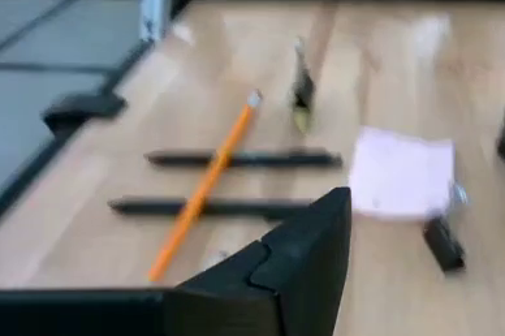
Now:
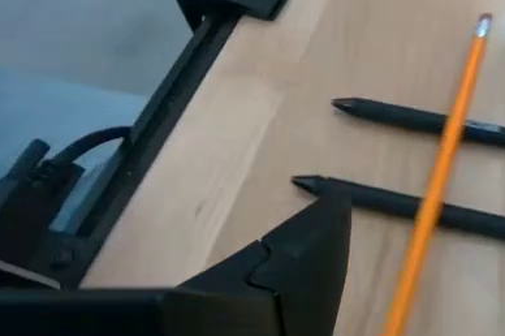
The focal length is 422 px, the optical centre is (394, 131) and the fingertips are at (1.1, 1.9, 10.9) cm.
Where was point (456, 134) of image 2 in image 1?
[224, 158]
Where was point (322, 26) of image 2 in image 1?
[148, 118]
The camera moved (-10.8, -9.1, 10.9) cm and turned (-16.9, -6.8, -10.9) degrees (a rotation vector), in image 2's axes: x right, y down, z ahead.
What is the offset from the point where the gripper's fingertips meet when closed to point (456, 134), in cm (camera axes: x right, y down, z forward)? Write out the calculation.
Match in image 1: (224, 158)
Lens distortion: small
Without the rotation = (224, 158) rotated by (16.9, 6.8, 10.9) degrees = (285, 5)
Disparity in x = 285 - 456 = -171 px
Pixels from centre = 285 - 394 = -109 px
Depth = (focal length · move right - pixels from centre · move ahead) / disparity = (422 · (-10.8) - (-109) · 10.9) / (-171) = (-4557.6 - (-1188.1)) / (-171) = -3369.5 / (-171) = 19.7 cm
Right of the camera = (x - centre x) · depth / focal length = (456 - 394) · 19.7 / 422 = 2.9 cm
Down from the camera = (y - centre y) · depth / focal length = (134 - 131) · 19.7 / 422 = 0.1 cm
From the fingertips = (right, down, depth) - fingertips = (2.9, 0.1, 19.7) - (1.1, 1.9, 10.9) = (1.8, -1.8, 8.8) cm
Between the fingers? no
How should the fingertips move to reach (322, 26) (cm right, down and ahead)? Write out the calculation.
Match in image 1: (148, 118)
Lens distortion: small
Without the rotation = (148, 118) rotated by (16.9, 6.8, 10.9) degrees = (216, -50)
Disparity in x = 216 - 322 = -106 px
Pixels from centre = 216 - 394 = -178 px
Depth = (focal length · move right - pixels from centre · move ahead) / disparity = (422 · (-10.8) - (-178) · 10.9) / (-106) = (-4557.6 - (-1940.2)) / (-106) = -2617.4 / (-106) = 24.7 cm
Right of the camera = (x - centre x) · depth / focal length = (322 - 394) · 24.7 / 422 = -4.2 cm
Down from the camera = (y - centre y) · depth / focal length = (26 - 131) · 24.7 / 422 = -6.1 cm
From the fingertips = (right, down, depth) - fingertips = (-4.2, -6.1, 24.7) - (1.1, 1.9, 10.9) = (-5.3, -8.0, 13.8) cm
Between the fingers? no
